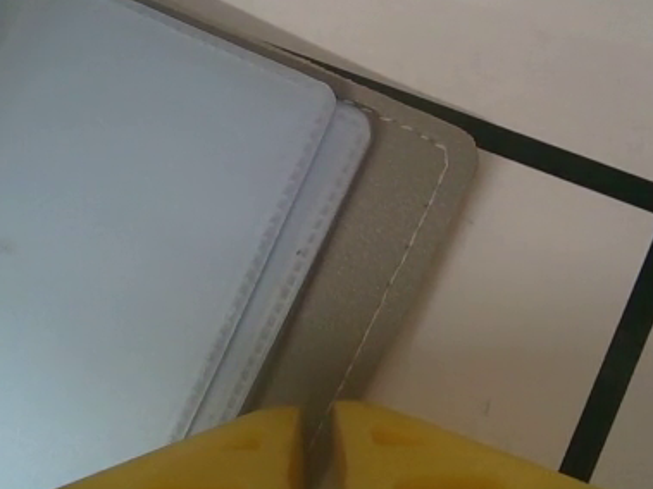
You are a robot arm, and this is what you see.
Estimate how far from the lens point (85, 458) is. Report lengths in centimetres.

Roughly 9.7 cm from the viewpoint.

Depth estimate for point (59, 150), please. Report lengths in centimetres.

Maybe 9.8 cm.

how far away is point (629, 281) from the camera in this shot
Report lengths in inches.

Estimated at 3.6 in.

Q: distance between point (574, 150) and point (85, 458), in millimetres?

Best guess: 81 mm.

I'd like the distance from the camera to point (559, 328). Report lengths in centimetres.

Point (559, 328) sits about 9.4 cm away.

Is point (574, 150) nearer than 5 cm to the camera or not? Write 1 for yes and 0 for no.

0

